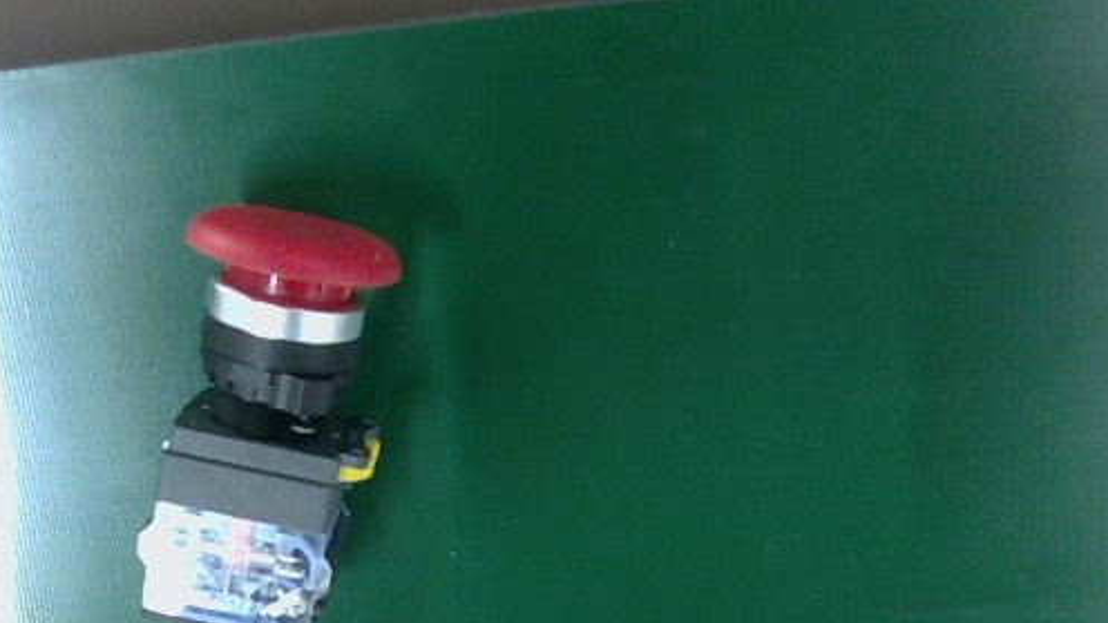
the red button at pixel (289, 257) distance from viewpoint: 17.8 centimeters
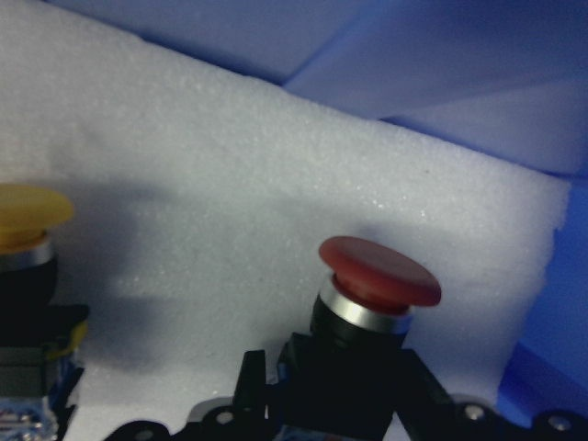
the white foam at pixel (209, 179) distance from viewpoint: 17.1 centimeters
